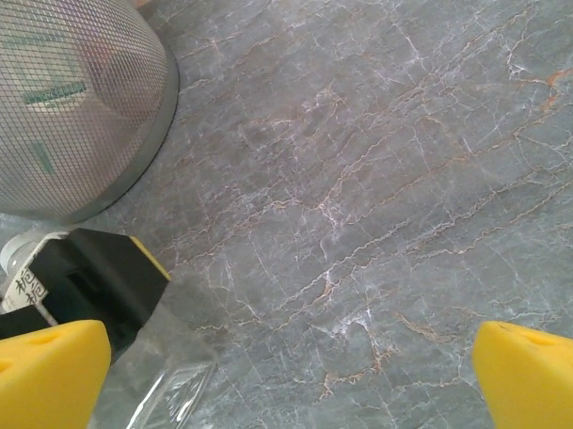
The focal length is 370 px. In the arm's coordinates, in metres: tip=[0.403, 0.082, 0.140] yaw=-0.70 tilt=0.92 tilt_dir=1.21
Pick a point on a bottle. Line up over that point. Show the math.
Bottle: pixel (155, 384)
Going straight down, the gripper lands at: (384, 346)
Gap right in the picture ≈ -0.151 m
Gap up in the picture ≈ -0.023 m
Picture right, in the arm's axes = (cos(yaw), sin(yaw)) = (cos(-0.70), sin(-0.70)) = (0.765, -0.644)
Picture up, in the arm's axes = (-sin(yaw), cos(yaw)) = (0.644, 0.765)
Move = gap right × picture right + gap up × picture up = -0.151 × (0.765, -0.644) + (-0.023) × (0.644, 0.765) = (-0.130, 0.080) m
Goal = tip + move = (0.403, 0.082) + (-0.130, 0.080) = (0.273, 0.162) m
Length of the move = √((-0.130)² + 0.080²) = 0.153 m
Lined up before the move (within 0.02 m)? 0.153 ≥ 0.02, so no
